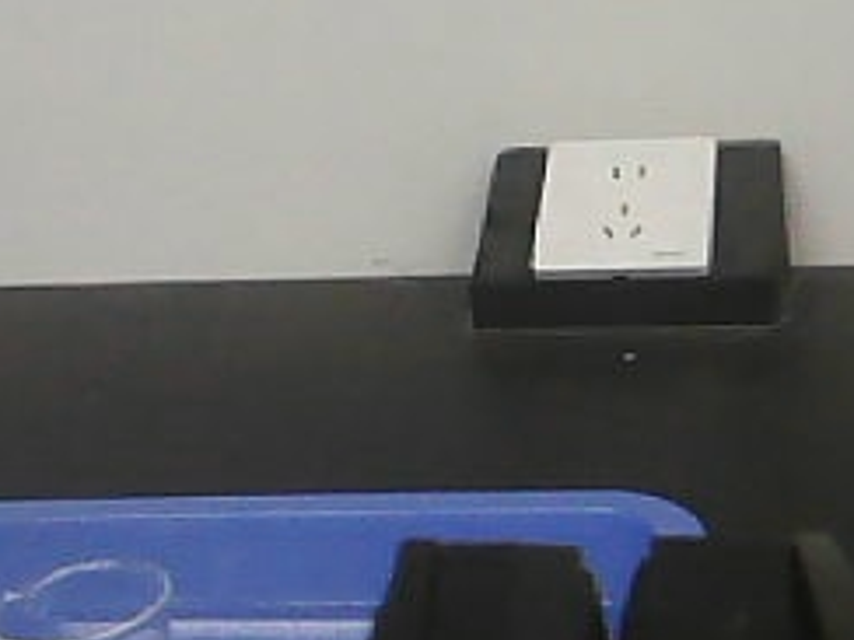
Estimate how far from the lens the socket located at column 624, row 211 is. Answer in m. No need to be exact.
approximately 0.84 m
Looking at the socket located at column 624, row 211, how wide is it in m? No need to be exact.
approximately 0.08 m
